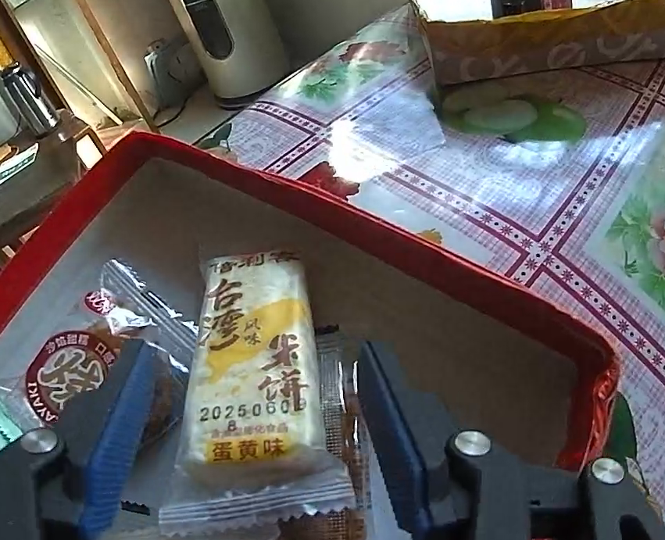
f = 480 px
- depth from camera for the surface at (398,202)
In m, please. Tell me briefly.
- 0.195 m or so.
- Looking at this photo, what's the depth of the surface at (480,430) (m)? Tell me briefly.
- Somewhere near 0.126 m.
- Nearer to camera: the surface at (379,173), or the surface at (209,14)? Tell me briefly.
- I'd say the surface at (379,173).
- In this picture, how far from the camera is the surface at (293,352) (m)? Tell me briefly.
- The depth is 0.122 m.
